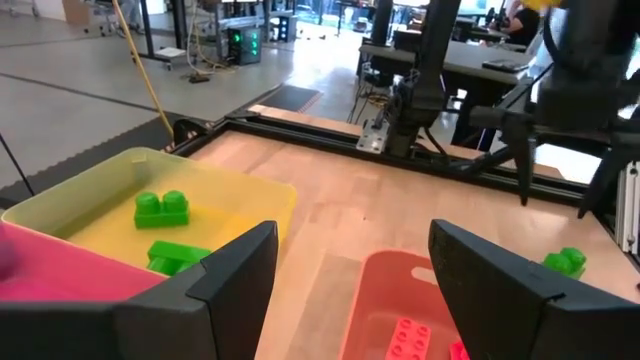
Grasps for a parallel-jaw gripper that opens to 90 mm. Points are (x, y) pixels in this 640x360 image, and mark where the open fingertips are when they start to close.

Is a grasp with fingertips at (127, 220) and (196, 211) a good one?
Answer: Yes

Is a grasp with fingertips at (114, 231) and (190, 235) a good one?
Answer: No

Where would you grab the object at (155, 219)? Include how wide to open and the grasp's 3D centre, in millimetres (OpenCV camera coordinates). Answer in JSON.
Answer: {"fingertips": [[129, 213], [198, 218]], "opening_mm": 88, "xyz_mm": [-207, 43, 421]}

